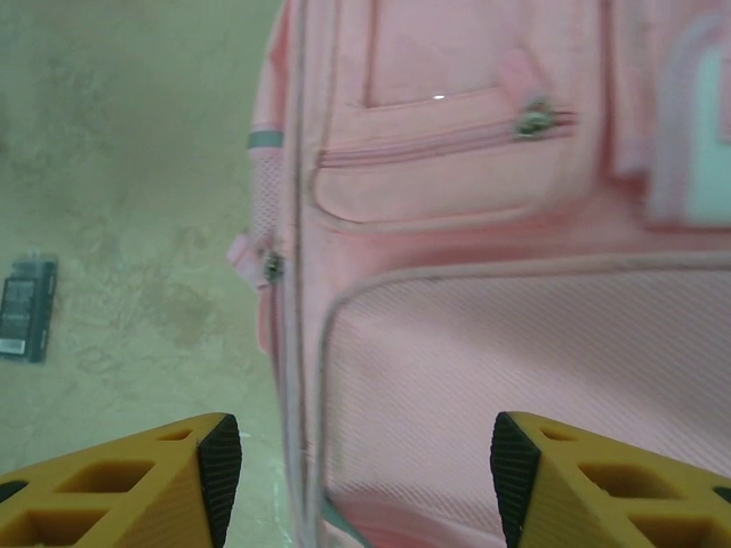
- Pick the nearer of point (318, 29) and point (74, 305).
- Point (318, 29).
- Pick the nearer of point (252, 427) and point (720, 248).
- Point (720, 248).
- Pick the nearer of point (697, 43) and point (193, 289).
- Point (697, 43).
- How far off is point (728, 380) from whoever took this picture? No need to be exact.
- Approx. 13 cm.
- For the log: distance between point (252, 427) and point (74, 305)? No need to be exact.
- Approx. 20 cm.
